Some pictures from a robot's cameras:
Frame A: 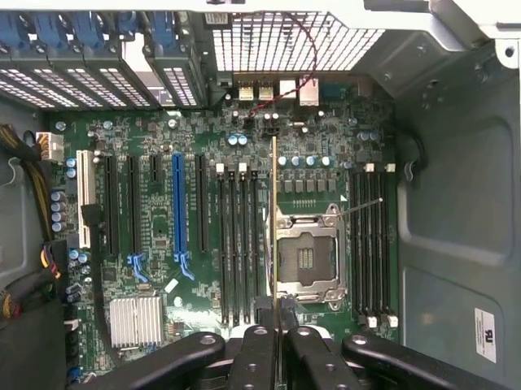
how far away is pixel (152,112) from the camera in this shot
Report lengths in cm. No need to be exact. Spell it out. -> thirty centimetres
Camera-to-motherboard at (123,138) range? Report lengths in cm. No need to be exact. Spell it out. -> twenty-nine centimetres
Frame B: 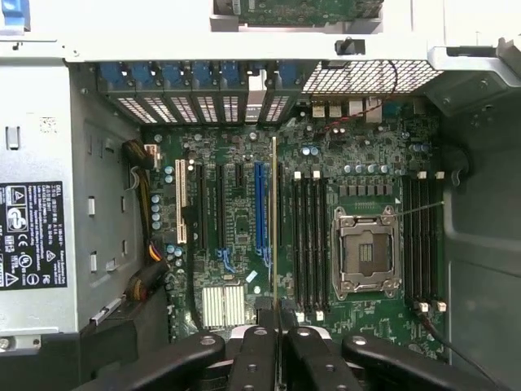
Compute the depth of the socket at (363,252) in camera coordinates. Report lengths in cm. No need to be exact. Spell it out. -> thirty-five centimetres
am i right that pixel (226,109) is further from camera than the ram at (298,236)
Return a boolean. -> false
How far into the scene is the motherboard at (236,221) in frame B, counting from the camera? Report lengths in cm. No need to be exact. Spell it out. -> thirty-five centimetres
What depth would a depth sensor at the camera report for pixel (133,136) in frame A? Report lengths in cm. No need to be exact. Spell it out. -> twenty-nine centimetres
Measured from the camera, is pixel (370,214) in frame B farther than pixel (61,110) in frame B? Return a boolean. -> true
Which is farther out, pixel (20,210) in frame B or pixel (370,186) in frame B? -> pixel (370,186) in frame B
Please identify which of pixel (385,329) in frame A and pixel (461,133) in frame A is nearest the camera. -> pixel (461,133) in frame A
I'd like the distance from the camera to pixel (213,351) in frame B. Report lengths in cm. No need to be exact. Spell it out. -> ten centimetres
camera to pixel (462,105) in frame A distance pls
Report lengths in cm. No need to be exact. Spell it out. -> twenty-two centimetres
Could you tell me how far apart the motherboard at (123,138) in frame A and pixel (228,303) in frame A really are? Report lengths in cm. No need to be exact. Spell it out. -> eighteen centimetres
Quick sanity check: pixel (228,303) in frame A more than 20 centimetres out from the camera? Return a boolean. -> true
